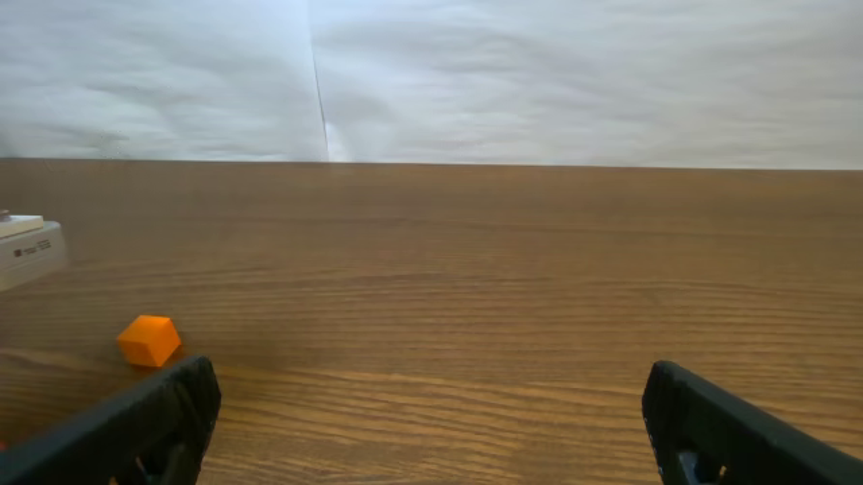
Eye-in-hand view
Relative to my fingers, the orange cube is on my left.
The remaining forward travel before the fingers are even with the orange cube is 6 in.
